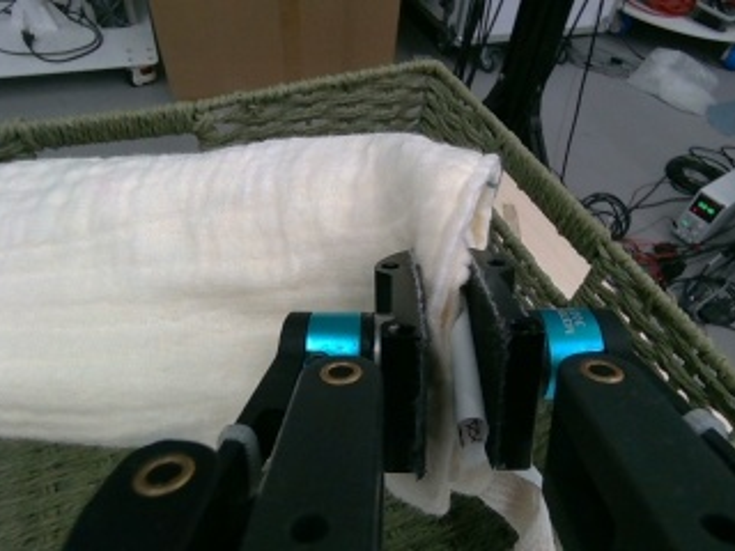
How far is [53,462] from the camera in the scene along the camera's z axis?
0.248 meters

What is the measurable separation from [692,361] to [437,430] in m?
0.144

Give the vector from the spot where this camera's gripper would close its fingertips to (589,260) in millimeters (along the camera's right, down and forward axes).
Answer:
(86, -13, 107)

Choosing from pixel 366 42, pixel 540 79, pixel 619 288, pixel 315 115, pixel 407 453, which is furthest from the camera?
pixel 366 42

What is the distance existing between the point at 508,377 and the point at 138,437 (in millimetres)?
130

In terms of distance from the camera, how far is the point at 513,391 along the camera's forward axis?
0.253 feet

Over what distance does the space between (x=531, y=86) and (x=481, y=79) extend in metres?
0.870

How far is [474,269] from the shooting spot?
98mm

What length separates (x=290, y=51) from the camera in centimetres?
153.5

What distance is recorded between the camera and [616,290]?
210mm

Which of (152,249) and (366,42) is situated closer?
(152,249)

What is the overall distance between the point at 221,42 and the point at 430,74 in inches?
54.19

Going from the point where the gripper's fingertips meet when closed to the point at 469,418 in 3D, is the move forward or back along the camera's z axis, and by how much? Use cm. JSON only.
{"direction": "back", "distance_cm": 3.3}

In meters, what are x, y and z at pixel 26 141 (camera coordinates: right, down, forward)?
(-0.164, -0.065, 0.246)

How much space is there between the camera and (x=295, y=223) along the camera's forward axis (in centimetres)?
14.5

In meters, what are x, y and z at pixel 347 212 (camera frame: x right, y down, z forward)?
(-0.005, -0.018, 0.141)

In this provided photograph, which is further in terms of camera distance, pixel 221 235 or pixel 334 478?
pixel 221 235

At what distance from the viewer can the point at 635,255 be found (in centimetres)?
129.8

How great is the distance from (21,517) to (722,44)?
2.840 metres

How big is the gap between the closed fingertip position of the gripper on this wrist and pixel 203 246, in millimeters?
73

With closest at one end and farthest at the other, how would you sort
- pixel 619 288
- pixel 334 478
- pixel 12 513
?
pixel 334 478 < pixel 619 288 < pixel 12 513

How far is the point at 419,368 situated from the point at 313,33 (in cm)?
162.7

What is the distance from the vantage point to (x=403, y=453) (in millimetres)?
83

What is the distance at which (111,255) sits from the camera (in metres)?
0.147

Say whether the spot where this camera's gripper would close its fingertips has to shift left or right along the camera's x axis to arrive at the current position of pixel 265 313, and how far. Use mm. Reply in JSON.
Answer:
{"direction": "left", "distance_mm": 44}

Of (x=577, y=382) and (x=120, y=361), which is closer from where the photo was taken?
(x=577, y=382)

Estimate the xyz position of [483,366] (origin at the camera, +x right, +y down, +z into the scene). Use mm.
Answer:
(20, 15, 84)
